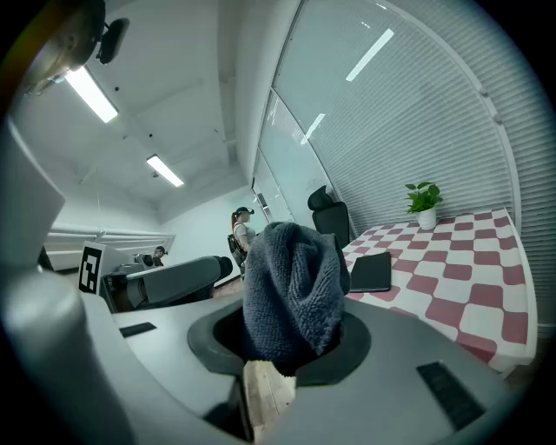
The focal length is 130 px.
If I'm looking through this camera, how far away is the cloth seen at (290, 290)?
The cloth seen at (290, 290) sits about 6.6 centimeters away.
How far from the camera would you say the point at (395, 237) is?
Looks like 51.9 centimeters.
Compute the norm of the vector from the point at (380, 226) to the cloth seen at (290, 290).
Straight line: 95.9 centimeters.
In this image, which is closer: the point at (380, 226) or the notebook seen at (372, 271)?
That would be the notebook seen at (372, 271).
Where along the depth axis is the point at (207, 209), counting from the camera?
Maybe 368.0 centimeters.
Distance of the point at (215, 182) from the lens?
It's roughly 379.9 centimeters from the lens.
